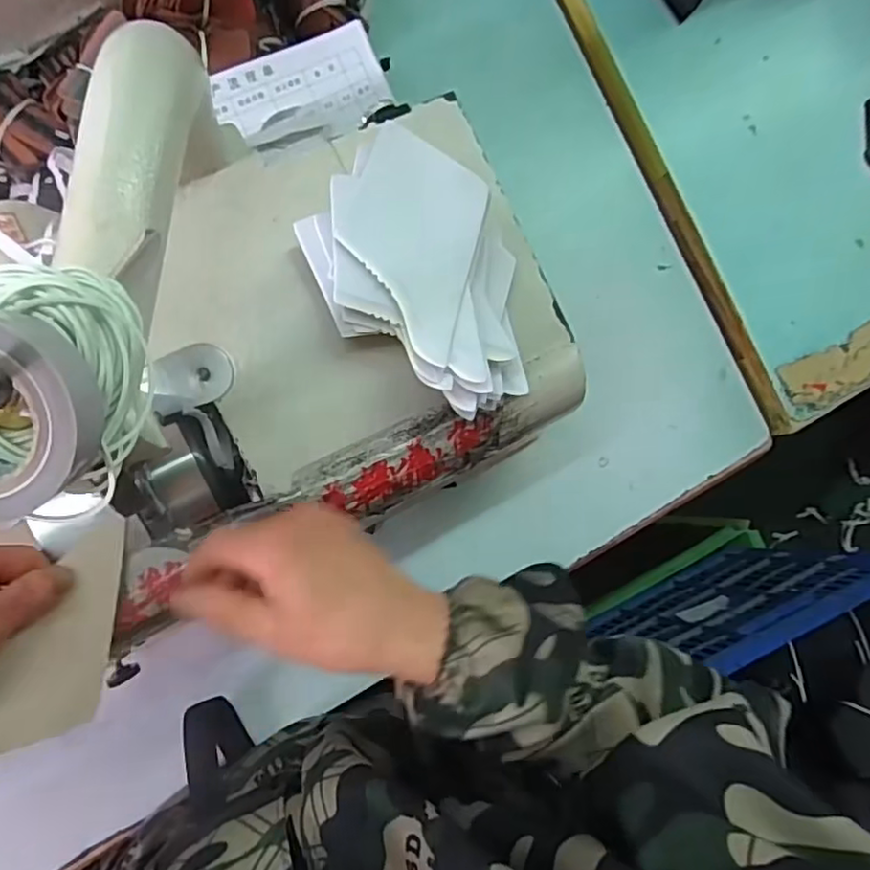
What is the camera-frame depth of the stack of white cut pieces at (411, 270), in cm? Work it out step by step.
Opposite edges: (294, 227), (530, 390)
Physical size across the view ≈ 16.5 cm
Size in the image = √((530 − 294)² + (390 − 227)²) = 287 px
Focal length ≈ 640 px
Depth = focal length × physical size / size in the image = 640 × 16.5 / 287 = 36.8 cm
